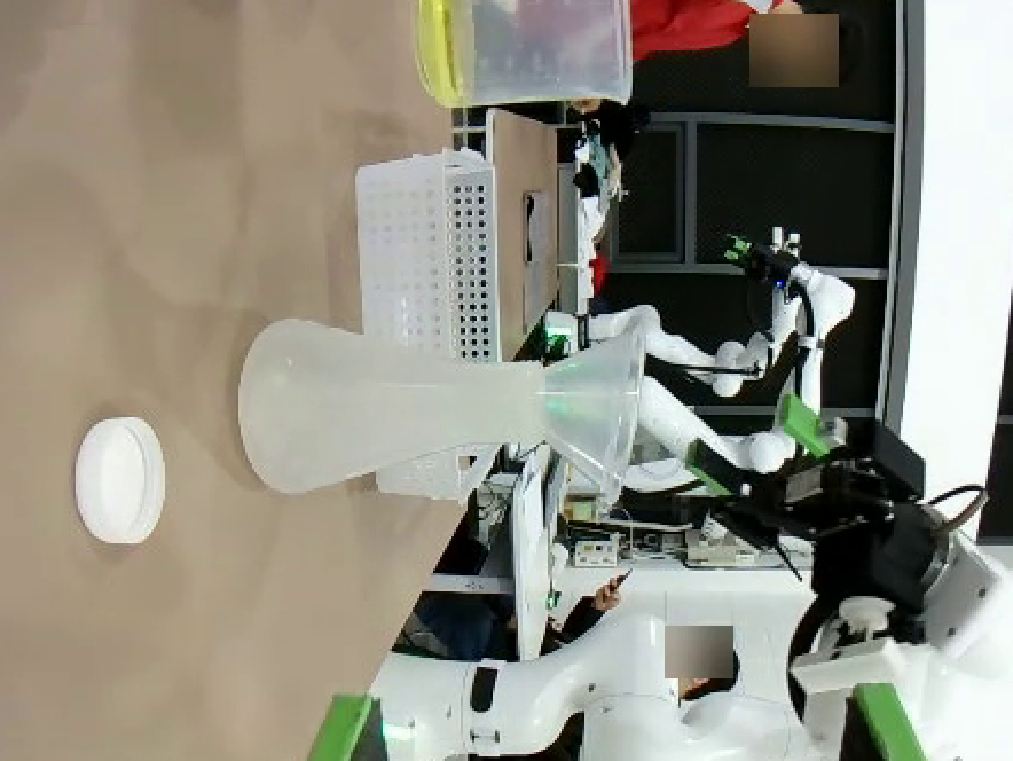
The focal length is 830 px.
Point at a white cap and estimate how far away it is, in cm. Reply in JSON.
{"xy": [122, 464], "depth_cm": 30.7}
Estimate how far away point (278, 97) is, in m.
0.45
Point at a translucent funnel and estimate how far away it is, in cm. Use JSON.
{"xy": [335, 404], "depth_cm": 42.8}
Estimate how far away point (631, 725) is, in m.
0.89
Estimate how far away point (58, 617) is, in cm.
27.0
